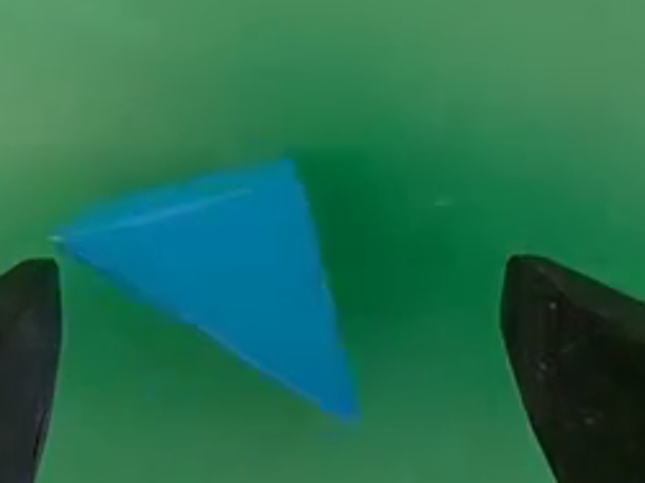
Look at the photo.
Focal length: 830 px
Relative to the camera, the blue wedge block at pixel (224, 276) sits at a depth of 10 cm.
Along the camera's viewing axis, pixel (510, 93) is 12 cm out.
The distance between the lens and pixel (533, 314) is 10 cm.
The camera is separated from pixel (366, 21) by 12 cm.
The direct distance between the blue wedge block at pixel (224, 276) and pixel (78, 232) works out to 2 cm.
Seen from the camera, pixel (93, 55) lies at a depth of 12 cm.
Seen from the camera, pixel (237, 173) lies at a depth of 12 cm.
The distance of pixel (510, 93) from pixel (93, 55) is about 6 cm.
